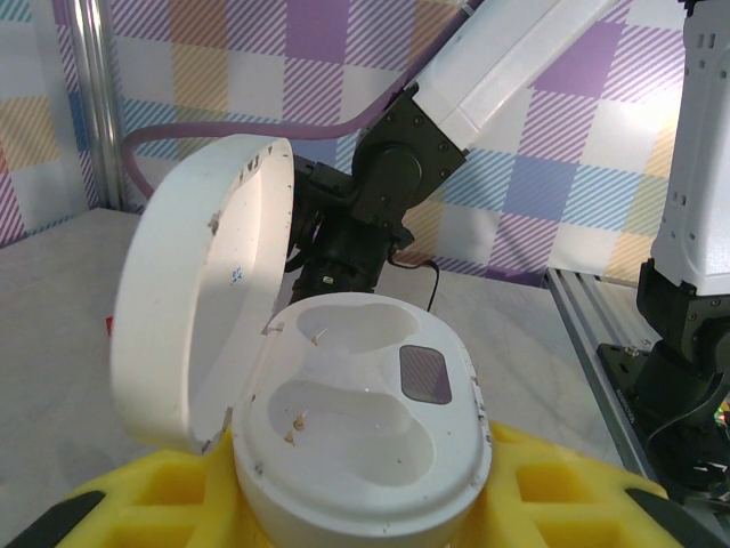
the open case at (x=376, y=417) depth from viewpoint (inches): 2.9
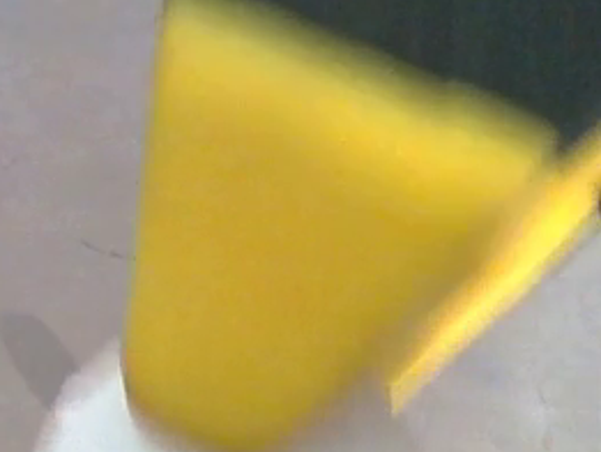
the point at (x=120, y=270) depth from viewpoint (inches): 14.1
